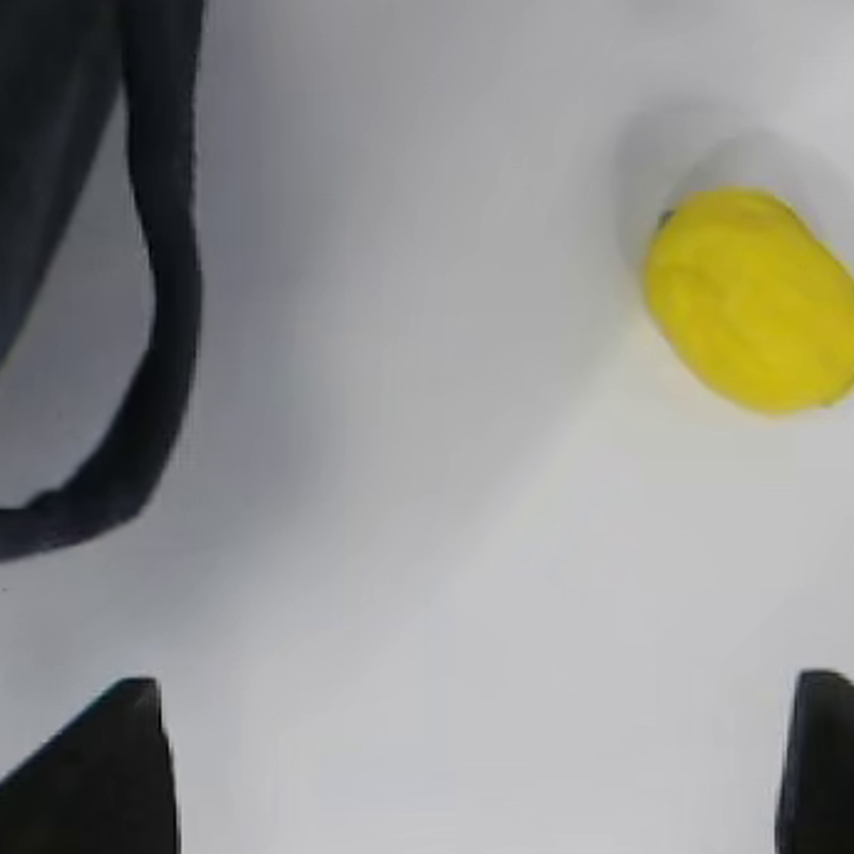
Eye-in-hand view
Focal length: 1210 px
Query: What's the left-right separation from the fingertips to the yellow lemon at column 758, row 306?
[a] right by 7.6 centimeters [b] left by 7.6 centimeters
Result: [a]
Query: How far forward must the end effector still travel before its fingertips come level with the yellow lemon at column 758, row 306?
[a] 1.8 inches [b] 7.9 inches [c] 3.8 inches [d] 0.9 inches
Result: [b]
